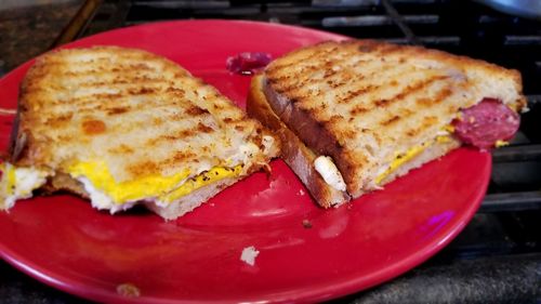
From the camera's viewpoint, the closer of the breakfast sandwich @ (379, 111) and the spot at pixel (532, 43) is the breakfast sandwich @ (379, 111).
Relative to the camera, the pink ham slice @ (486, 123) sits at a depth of 371 millimetres.
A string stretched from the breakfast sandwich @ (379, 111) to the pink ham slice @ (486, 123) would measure 51 millimetres.
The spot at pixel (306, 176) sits 348 millimetres from the camera.
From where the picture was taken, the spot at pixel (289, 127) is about 370 millimetres away.
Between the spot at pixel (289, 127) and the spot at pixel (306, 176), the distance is 31 millimetres.
